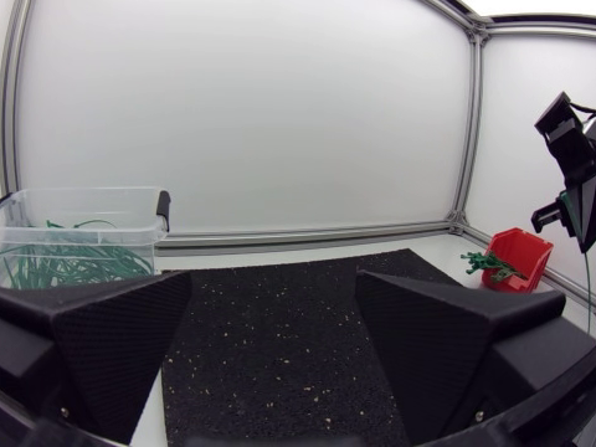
| greater camera distance (the surface at (200, 322), the surface at (494, 242)) | surface at (494, 242) |
| closer one (the surface at (171, 347), the surface at (185, 437)) | surface at (185, 437) |
| viewer distance to the surface at (313, 122) (mm) | 629 |
| the surface at (168, 250) distance to camera (mm) | 559 |
| the surface at (462, 167) distance from lens (mm) | 892 |
| d(the surface at (185, 437), the surface at (494, 242)) (mm) | 695 |
| Euclidean distance the surface at (200, 322) to the surface at (171, 347) (mm) | 65 |
